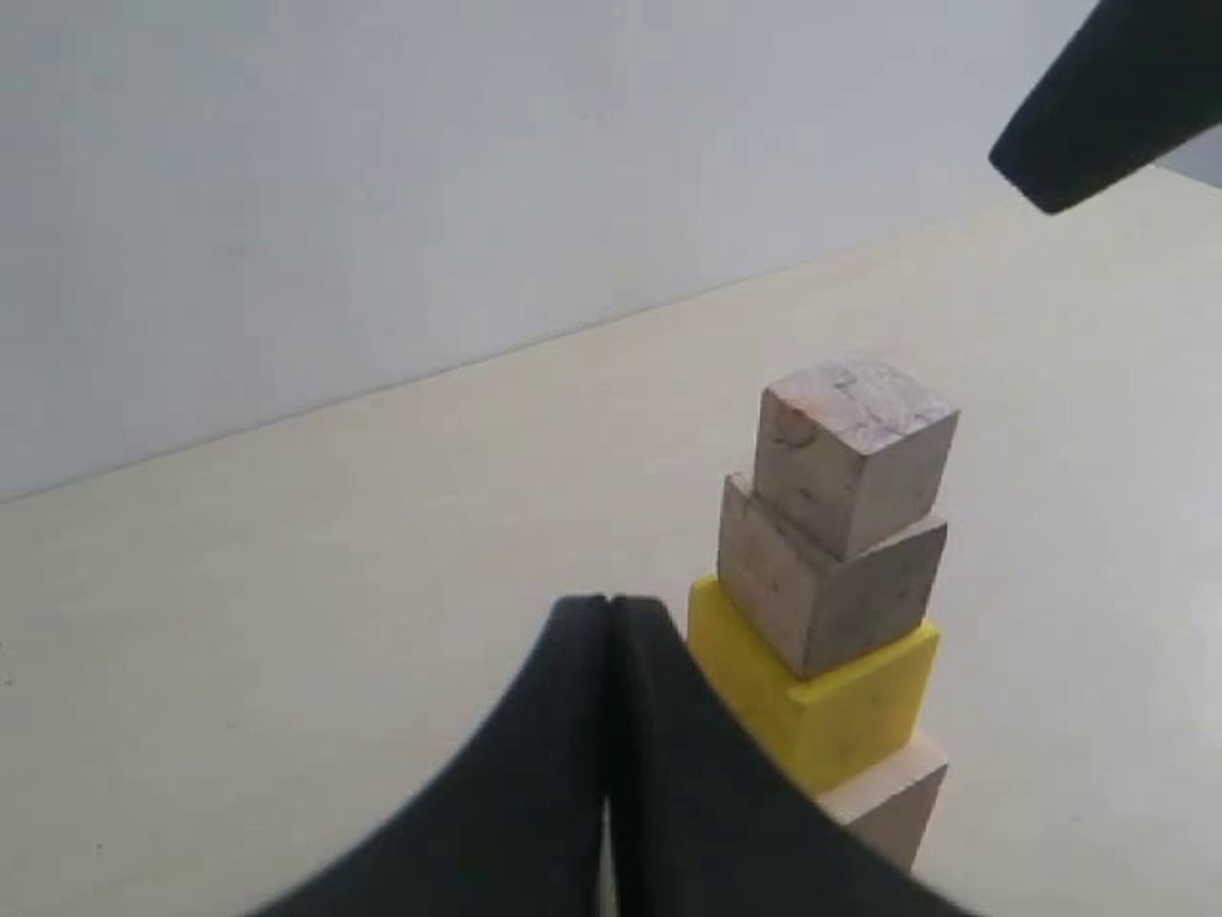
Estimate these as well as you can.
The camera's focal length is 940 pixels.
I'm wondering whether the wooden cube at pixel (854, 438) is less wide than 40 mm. no
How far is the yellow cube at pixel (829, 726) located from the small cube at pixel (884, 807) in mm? 52 mm
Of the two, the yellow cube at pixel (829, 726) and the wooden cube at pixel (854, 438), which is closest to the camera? the wooden cube
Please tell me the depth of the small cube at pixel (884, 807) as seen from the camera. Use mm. 337 mm
